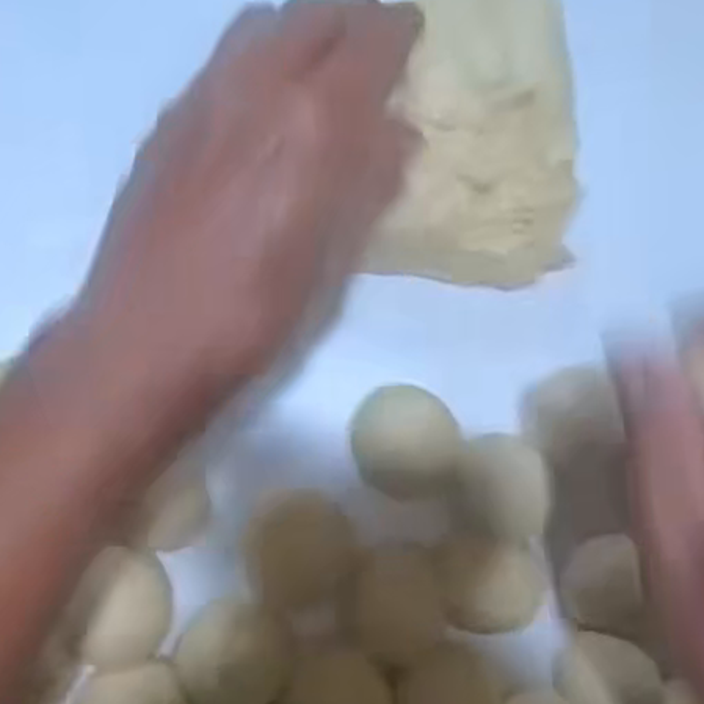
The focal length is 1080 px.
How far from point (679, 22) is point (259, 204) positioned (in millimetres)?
577

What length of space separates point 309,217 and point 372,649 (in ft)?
0.681

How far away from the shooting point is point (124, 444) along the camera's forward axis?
314 mm

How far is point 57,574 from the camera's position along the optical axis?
1.008 ft

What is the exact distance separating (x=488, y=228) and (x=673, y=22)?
0.420 meters

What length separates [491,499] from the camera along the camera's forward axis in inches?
18.02

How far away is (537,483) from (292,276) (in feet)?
0.581

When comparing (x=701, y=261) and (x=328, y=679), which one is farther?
(x=701, y=261)

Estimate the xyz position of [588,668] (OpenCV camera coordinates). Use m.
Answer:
(0.106, 0.141, 0.469)

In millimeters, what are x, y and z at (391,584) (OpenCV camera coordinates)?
(17, 99, 453)

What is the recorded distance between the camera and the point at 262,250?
32.6 cm

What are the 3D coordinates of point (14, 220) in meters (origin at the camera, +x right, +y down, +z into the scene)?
(-0.161, -0.062, 0.533)

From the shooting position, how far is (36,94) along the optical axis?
53.9cm

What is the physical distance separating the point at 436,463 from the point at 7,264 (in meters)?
0.229

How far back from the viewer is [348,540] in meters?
0.454

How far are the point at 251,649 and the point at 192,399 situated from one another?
167 millimetres

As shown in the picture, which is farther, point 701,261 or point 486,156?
point 701,261

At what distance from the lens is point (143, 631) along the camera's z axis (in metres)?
0.452

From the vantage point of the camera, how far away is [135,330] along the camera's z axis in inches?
12.56

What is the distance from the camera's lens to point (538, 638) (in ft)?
1.543
